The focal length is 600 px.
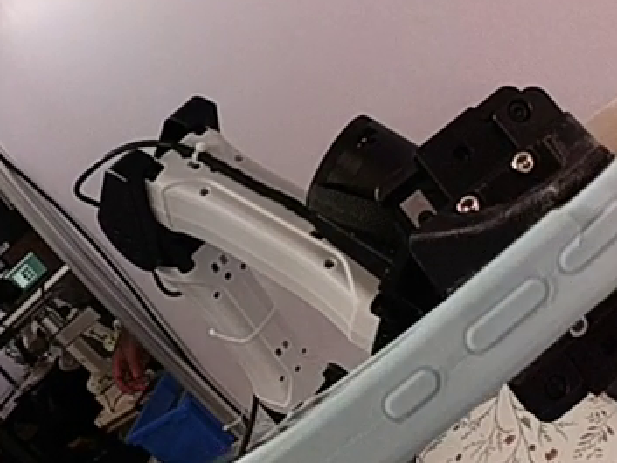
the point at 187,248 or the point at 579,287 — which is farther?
the point at 187,248

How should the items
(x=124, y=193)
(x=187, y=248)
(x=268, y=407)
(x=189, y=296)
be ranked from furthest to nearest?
(x=268, y=407) > (x=189, y=296) > (x=187, y=248) > (x=124, y=193)

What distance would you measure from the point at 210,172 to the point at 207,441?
0.64 m

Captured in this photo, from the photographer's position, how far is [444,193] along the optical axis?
195 mm

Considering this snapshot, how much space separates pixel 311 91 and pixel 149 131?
0.22 meters

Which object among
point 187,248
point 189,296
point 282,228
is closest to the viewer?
point 282,228

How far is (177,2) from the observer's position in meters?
0.66

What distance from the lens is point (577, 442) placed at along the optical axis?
452mm

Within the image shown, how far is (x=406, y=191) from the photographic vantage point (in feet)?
0.68

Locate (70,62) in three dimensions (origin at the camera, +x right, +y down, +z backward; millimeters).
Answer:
(-310, -220, -714)

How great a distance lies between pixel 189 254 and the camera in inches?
17.76

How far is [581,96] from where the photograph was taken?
2.111 feet

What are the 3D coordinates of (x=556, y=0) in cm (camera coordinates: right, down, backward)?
(28.6, -25.6, -60.3)

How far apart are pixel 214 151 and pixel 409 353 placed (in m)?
0.33

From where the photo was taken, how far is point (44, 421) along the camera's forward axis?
11.805 feet

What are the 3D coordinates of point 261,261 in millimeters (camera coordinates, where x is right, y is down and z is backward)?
(-29, 18, -367)

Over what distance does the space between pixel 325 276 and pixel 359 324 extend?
32 millimetres

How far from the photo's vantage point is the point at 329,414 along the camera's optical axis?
0.07 m

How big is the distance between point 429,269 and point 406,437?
11.5cm

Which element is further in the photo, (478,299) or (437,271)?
(437,271)

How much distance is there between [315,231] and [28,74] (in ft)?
1.92

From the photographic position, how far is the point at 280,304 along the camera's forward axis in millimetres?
526

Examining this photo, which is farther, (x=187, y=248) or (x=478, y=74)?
(x=478, y=74)
